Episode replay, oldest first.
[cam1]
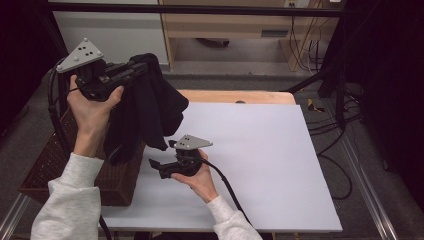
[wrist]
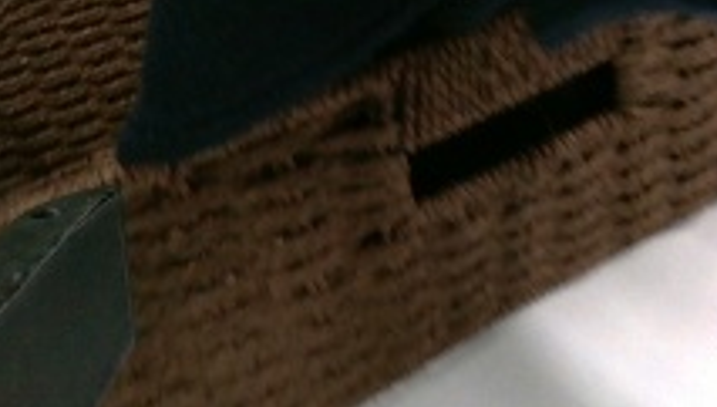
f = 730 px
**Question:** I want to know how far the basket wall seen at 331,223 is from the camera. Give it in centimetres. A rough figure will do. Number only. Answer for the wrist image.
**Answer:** 21

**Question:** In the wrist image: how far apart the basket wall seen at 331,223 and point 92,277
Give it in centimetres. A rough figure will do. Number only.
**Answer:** 12

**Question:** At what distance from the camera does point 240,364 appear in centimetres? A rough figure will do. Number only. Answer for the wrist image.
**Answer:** 21

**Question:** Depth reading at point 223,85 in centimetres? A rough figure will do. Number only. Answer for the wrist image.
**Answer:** 14

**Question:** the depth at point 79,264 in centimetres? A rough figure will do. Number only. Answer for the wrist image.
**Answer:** 9

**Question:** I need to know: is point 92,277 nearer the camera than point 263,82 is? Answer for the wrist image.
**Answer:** Yes

